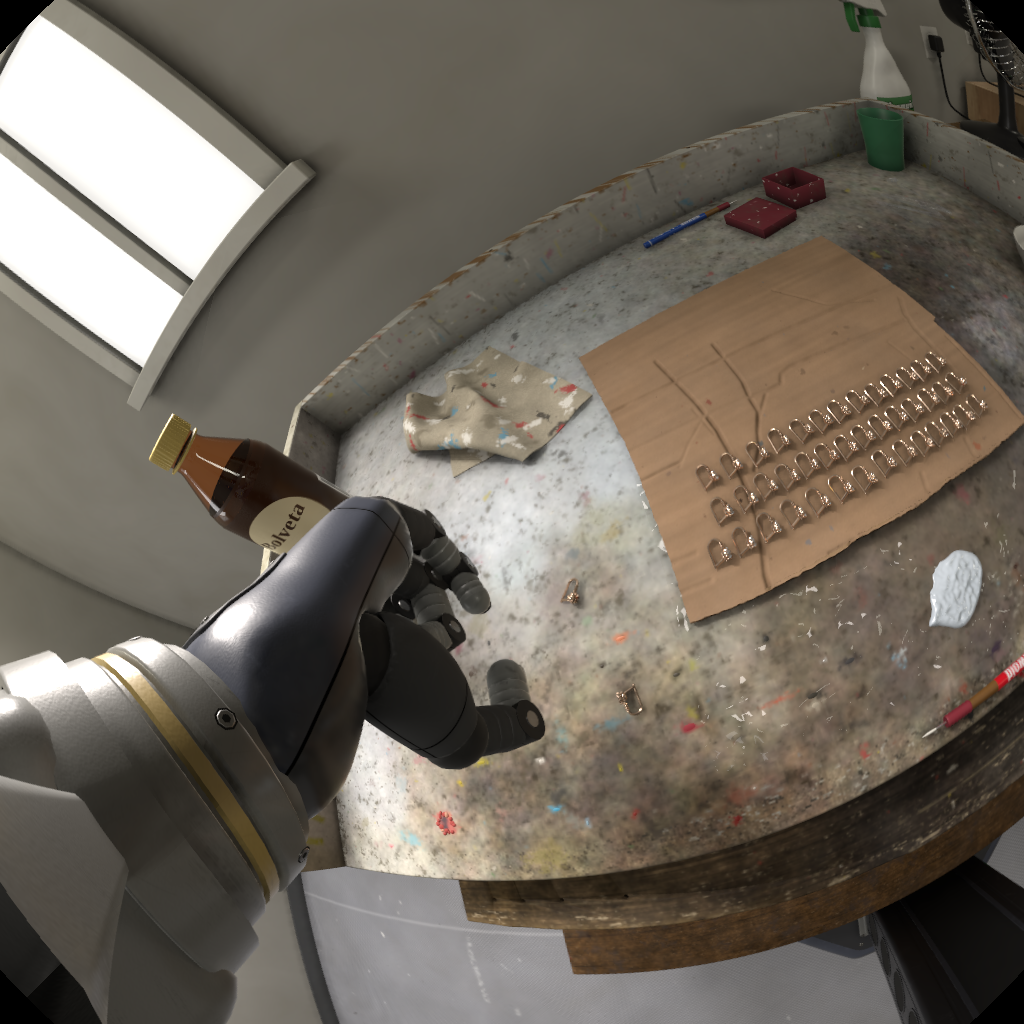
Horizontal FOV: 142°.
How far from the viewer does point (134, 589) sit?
3.373ft

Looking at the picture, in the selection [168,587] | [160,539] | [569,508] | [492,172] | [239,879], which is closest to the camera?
[239,879]

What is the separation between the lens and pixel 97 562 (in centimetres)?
87.0

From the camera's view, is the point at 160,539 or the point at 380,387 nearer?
the point at 380,387

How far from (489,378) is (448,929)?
4.628 ft

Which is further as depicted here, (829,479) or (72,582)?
(72,582)

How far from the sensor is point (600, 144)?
1.354 feet

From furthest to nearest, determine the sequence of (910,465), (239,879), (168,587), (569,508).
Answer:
(168,587) → (569,508) → (910,465) → (239,879)

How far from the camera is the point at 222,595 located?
115.8cm

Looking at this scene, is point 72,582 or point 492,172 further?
point 72,582

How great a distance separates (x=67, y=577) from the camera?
87.9 cm

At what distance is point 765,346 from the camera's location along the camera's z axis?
0.771 feet

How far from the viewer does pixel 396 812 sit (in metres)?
0.238

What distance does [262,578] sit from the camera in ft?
0.290

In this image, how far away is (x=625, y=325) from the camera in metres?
0.320

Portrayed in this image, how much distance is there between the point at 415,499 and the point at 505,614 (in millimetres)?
153

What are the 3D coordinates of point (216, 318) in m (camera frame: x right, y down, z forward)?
(-0.478, -0.313, 0.499)

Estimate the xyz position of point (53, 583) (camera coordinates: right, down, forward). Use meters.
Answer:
(-1.666, 0.260, 0.814)

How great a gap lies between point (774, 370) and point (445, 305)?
1.094ft

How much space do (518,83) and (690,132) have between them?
267 mm

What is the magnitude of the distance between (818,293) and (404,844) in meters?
0.509

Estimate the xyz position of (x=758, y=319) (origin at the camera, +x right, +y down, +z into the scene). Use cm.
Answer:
(18.3, -14.3, 24.6)

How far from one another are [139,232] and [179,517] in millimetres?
725
